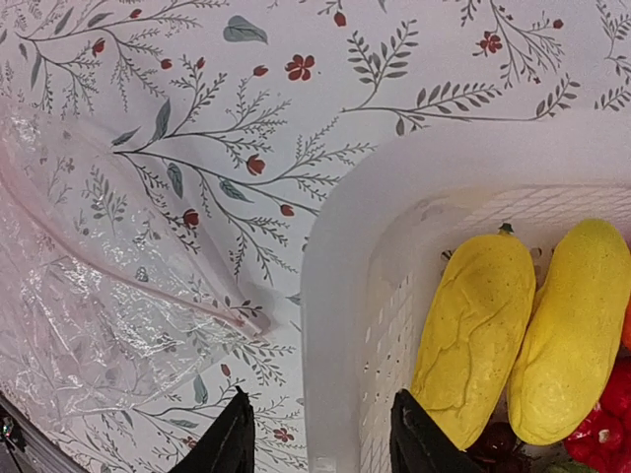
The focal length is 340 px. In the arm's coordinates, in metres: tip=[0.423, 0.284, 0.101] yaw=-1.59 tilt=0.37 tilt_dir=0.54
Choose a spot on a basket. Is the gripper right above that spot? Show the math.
Basket: pixel (330, 297)
Where the gripper would land: (353, 309)
Gap right in the picture ≈ -0.013 m
Gap up in the picture ≈ 0.007 m
Picture right, in the arm's axes = (cos(yaw), sin(yaw)) = (cos(-1.59), sin(-1.59)) = (-0.019, -1.000)
Picture up, in the arm's axes = (-sin(yaw), cos(yaw)) = (1.000, -0.019)
Move = gap right × picture right + gap up × picture up = -0.013 × (-0.019, -1.000) + 0.007 × (1.000, -0.019) = (0.007, 0.013) m
New position = tip + move = (0.423, 0.284) + (0.007, 0.013) = (0.430, 0.297) m
Distance to move = √(0.007² + 0.013²) = 0.015 m
Lined up (within 0.02 m)? 0.015 < 0.02, so yes
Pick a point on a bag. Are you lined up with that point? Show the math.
Bag: pixel (129, 315)
Where the gripper would land: (353, 309)
Gap right in the picture ≈ -0.164 m
Gap up in the picture ≈ -0.020 m
Picture right, in the arm's axes = (cos(yaw), sin(yaw)) = (cos(-1.59), sin(-1.59)) = (-0.019, -1.000)
Picture up, in the arm's axes = (-sin(yaw), cos(yaw)) = (1.000, -0.019)
Move = gap right × picture right + gap up × picture up = -0.164 × (-0.019, -1.000) + (-0.020) × (1.000, -0.019) = (-0.017, 0.164) m
New position = tip + move = (0.423, 0.284) + (-0.017, 0.164) = (0.406, 0.448) m
Distance to move = √((-0.017)² + 0.164²) = 0.165 m
Lined up (within 0.02 m)? 0.165 ≥ 0.02, so no
